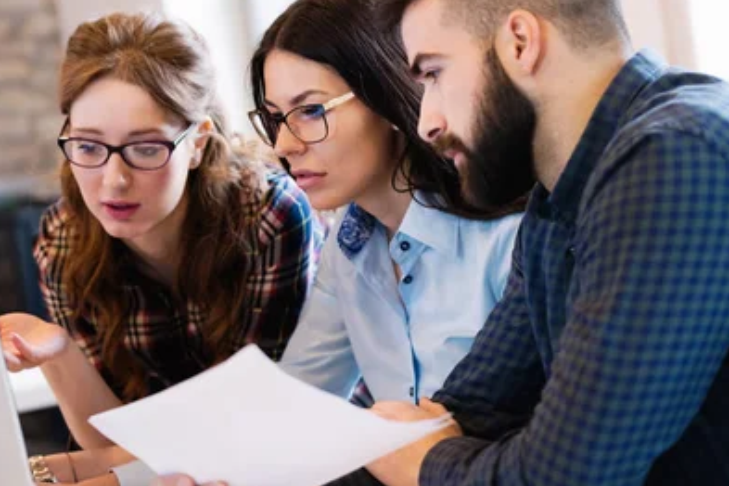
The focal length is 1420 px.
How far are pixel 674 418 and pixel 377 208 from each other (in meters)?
0.99

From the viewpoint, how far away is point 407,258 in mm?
1974

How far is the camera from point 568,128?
133cm

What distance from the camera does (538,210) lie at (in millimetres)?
1379

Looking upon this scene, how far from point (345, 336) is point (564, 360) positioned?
3.34 ft

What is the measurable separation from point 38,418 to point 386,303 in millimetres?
1555

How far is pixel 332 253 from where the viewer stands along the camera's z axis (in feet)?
6.90

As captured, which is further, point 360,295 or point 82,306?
point 82,306

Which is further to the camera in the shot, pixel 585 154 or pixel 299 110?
pixel 299 110

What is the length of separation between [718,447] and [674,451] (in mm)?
44

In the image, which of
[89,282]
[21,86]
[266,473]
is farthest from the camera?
[21,86]

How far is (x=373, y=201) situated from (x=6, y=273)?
11.6 feet

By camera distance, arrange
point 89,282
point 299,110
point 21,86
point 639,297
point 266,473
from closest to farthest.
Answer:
1. point 639,297
2. point 266,473
3. point 299,110
4. point 89,282
5. point 21,86

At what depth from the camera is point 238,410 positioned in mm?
1140

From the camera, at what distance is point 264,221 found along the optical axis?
90.9 inches

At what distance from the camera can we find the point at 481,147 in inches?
54.6

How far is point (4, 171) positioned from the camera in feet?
17.9

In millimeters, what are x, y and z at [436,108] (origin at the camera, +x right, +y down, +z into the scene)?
(72, -134, 1424)

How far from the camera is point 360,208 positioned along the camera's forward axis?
2.08m

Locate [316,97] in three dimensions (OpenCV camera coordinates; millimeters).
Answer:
(-67, -203, 1992)

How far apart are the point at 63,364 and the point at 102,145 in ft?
1.24

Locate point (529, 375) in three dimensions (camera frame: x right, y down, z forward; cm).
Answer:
(17, 14, 147)
